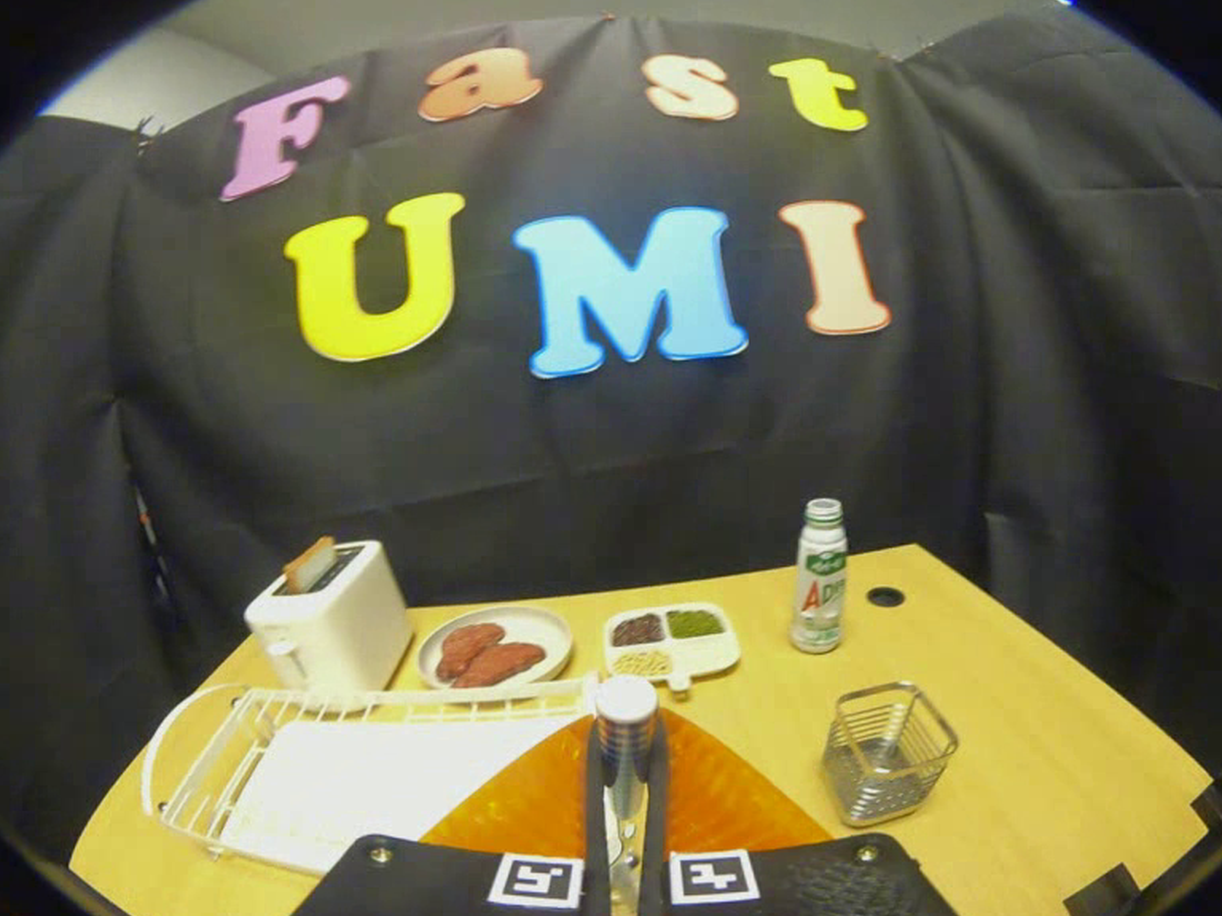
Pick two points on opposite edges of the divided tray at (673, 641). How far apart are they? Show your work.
Physical size ≈ 15.2 cm
Opposite edges: (604, 656), (737, 640)
Size in the image = √((737 − 604)² + (656 − 640)²) = 134 px
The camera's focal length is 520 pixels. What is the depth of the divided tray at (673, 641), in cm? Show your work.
Distance from the camera = focal length × physical size ÷ size in the image = 520 × 15.2 ÷ 134 = 59.0 cm
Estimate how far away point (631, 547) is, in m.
0.852
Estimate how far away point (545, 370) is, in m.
0.762
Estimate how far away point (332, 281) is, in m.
0.666
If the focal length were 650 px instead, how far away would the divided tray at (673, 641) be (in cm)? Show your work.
Distance from the camera = focal length × physical size ÷ size in the image = 650 × 15.2 ÷ 134 = 73.7 cm
